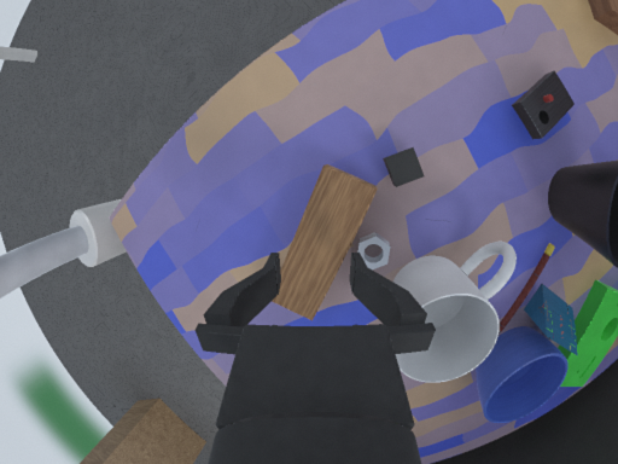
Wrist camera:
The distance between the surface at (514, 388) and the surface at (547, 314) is 12 cm.
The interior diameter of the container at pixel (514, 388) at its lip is 10 cm.
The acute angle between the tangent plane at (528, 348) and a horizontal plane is 86 deg.
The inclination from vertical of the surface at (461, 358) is 1 deg.
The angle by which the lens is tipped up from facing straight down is 19 deg.
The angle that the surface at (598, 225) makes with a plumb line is 8 deg.
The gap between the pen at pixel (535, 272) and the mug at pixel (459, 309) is 6 cm.
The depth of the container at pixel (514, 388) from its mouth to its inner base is 5 cm.
